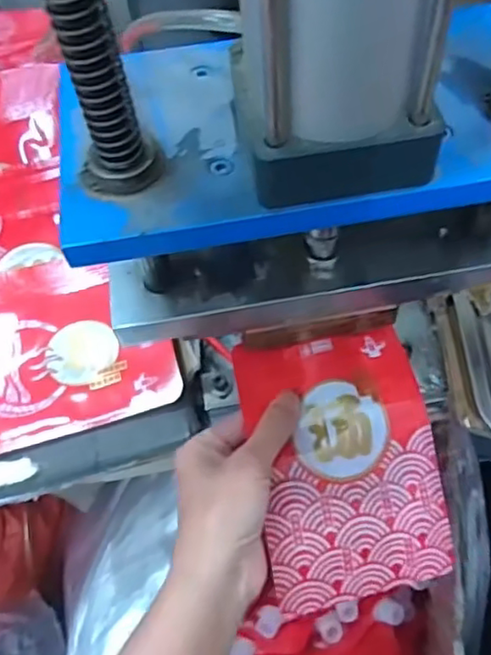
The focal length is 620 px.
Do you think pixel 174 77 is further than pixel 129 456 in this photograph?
No

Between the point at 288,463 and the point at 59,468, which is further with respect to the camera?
the point at 59,468

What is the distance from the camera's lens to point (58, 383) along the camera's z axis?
436 mm

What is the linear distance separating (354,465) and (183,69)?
0.245 m

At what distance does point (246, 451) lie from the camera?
34.7 cm

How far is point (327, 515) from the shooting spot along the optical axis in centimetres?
37.3

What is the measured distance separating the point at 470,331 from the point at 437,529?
146 mm

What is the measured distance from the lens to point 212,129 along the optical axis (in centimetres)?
27.5

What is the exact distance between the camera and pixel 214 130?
27.4cm

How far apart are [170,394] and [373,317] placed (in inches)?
5.79

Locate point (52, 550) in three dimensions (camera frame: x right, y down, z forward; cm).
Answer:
(-21.7, 25.1, 71.6)

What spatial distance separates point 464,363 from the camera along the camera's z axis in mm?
442

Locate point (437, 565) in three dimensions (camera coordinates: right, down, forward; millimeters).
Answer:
(121, 149, 388)

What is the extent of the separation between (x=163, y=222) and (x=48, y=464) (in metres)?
0.234

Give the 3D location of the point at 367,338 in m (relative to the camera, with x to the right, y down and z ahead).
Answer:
(0.083, 0.008, 0.416)

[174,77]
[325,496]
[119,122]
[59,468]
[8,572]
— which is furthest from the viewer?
[8,572]

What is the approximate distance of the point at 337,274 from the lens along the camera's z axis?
334mm

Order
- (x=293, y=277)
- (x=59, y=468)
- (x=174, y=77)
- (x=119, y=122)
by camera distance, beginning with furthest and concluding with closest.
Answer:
(x=59, y=468)
(x=293, y=277)
(x=174, y=77)
(x=119, y=122)

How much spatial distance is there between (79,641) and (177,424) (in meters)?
0.207

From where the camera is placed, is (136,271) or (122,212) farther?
(136,271)

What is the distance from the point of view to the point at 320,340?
0.409 metres

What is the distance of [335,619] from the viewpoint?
22.22 inches

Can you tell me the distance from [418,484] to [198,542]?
0.149 metres
